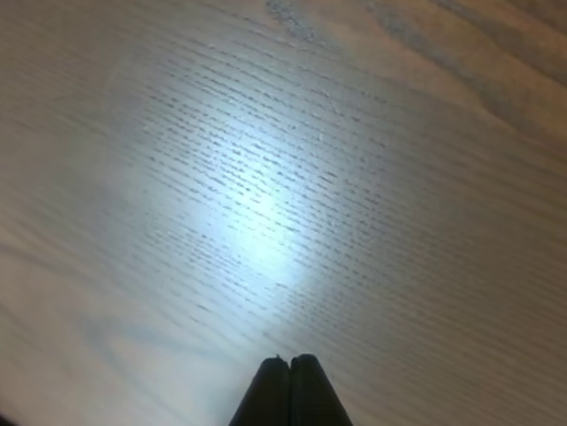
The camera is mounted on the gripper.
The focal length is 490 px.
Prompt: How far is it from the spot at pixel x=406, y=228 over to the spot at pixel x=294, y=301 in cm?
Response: 7.3cm

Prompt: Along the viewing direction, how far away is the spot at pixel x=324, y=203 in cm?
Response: 22.3cm

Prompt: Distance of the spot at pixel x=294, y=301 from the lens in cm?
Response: 25.2cm

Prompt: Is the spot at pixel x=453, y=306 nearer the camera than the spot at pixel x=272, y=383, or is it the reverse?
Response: The spot at pixel x=272, y=383

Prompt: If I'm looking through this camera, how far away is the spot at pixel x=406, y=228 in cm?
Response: 21.5cm

